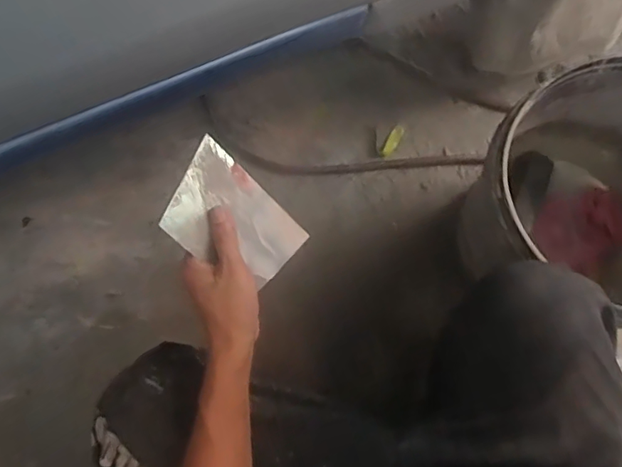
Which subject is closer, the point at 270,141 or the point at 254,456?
the point at 254,456

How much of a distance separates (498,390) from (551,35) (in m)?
0.601

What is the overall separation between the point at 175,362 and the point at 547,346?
342 millimetres

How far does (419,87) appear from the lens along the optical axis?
3.162ft

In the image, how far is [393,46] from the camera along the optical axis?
3.187ft

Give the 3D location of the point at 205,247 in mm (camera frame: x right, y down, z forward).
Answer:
(-98, 13, 476)

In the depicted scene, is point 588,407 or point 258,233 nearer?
point 588,407

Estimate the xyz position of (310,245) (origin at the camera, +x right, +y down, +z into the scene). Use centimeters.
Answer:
(-0.1, 2.1, 85.0)

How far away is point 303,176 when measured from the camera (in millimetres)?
911

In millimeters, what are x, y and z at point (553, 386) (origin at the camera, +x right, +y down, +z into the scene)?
(196, 124, 414)

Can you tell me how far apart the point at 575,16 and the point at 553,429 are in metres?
0.624

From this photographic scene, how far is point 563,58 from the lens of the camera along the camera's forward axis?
848mm

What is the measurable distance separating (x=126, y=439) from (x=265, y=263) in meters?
0.206

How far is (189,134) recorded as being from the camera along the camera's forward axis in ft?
3.181

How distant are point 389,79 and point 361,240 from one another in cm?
32.4

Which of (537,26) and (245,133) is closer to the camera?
(537,26)

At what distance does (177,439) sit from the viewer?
47.8 cm

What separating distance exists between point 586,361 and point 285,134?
0.671 m

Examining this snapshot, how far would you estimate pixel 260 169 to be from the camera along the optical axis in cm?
91.7

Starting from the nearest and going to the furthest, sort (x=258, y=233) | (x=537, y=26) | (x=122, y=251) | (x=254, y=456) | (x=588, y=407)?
(x=588, y=407)
(x=254, y=456)
(x=258, y=233)
(x=537, y=26)
(x=122, y=251)

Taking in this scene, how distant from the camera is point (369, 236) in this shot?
0.861 metres

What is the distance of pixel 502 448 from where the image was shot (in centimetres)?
42.3

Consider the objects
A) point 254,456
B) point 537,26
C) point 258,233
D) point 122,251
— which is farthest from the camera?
point 122,251
